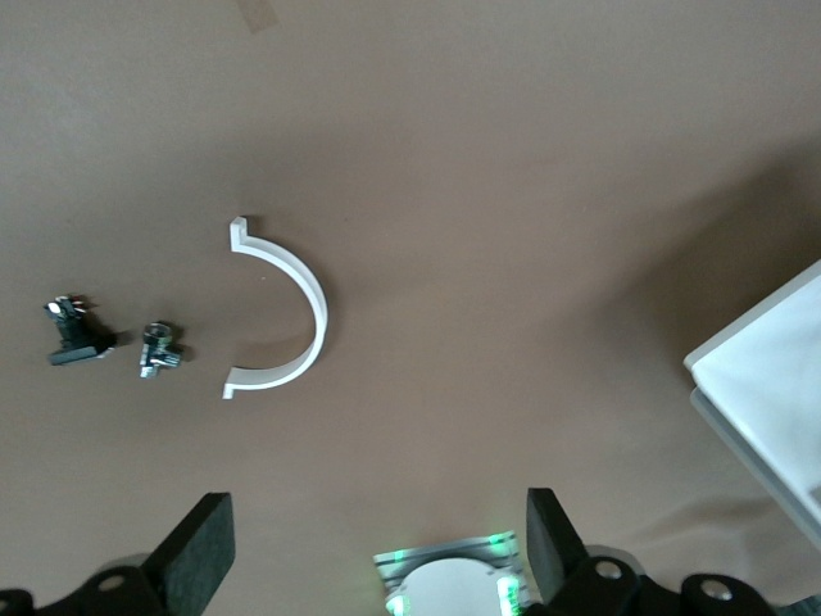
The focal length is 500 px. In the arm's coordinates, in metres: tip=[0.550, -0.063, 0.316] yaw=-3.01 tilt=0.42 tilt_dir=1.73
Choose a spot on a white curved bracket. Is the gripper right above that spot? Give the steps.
White curved bracket: pixel (240, 379)
Spot straight below the gripper: (395, 210)
Error right in the image ≈ -0.165 m
Error up in the image ≈ -0.166 m
Image right, in the arm's axes = (cos(yaw), sin(yaw)) = (cos(-3.01), sin(-3.01)) = (-0.991, -0.131)
Image up, in the arm's axes = (-sin(yaw), cos(yaw)) = (0.131, -0.991)
Move = error right * image right + error up * image up = -0.165 * (-0.991, -0.131) + (-0.166) * (0.131, -0.991) = (0.142, 0.186) m
Target = tip + move = (0.550, -0.063) + (0.142, 0.186) = (0.692, 0.123) m
Distance to move = sqrt(0.142^2 + 0.186^2) = 0.234 m
Lined up (within 0.02 m)? 0.234 >= 0.02, so no
